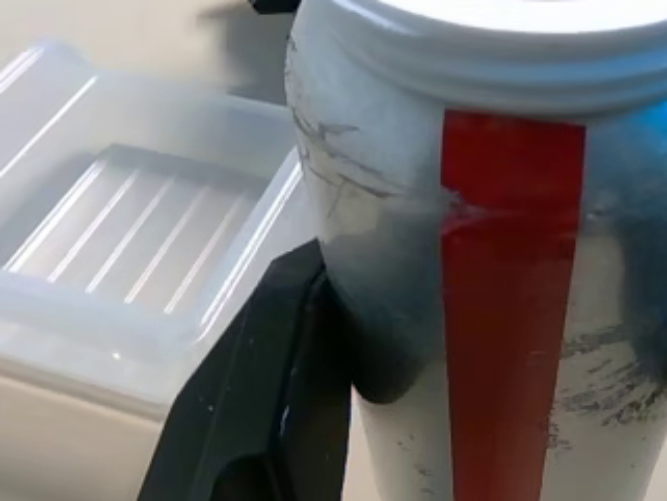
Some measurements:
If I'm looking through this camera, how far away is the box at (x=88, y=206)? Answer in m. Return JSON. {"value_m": 0.271}
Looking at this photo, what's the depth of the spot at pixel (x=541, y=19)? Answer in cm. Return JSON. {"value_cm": 6.4}
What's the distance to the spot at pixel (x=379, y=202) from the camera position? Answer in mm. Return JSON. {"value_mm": 80}
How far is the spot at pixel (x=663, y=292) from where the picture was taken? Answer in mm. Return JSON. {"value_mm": 83}
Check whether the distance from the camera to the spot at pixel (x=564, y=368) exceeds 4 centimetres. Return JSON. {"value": true}
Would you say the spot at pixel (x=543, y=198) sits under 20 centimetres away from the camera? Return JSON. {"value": true}
